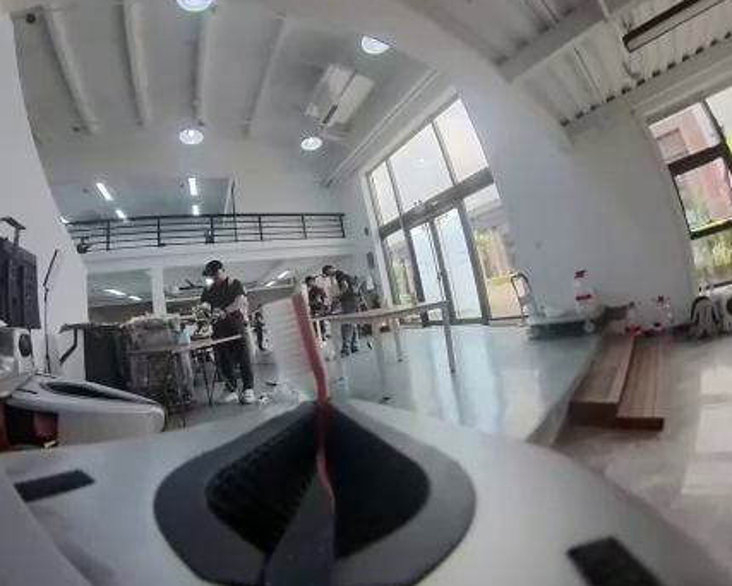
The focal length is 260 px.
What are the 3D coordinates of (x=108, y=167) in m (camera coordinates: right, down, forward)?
(-5.523, -2.653, 3.552)

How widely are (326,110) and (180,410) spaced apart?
4.757m

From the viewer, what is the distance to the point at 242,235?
16.781ft

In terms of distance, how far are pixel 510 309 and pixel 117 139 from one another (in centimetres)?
838.6

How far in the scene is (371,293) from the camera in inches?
225.86

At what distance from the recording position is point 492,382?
76.44 inches

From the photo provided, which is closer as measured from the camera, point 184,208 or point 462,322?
point 462,322

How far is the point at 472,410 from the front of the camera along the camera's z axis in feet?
5.248

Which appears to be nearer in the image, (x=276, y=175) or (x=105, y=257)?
(x=105, y=257)

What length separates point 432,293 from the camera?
16.079 ft

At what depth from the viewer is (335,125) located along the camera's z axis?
4.811 metres

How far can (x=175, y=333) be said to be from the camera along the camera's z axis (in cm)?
200.6

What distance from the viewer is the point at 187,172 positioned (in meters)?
4.486

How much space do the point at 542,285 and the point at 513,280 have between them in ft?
1.323

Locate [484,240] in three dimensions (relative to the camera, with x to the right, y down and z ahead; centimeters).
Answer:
(189.0, -79.5, 394.9)

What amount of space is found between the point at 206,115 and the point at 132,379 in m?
5.281

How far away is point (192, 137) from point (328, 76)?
2689 mm

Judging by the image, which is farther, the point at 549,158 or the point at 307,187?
the point at 307,187

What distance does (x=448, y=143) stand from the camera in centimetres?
413.5

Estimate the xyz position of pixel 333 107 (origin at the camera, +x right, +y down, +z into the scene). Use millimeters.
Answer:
(-466, -3097, 3649)

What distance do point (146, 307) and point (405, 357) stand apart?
6185 millimetres
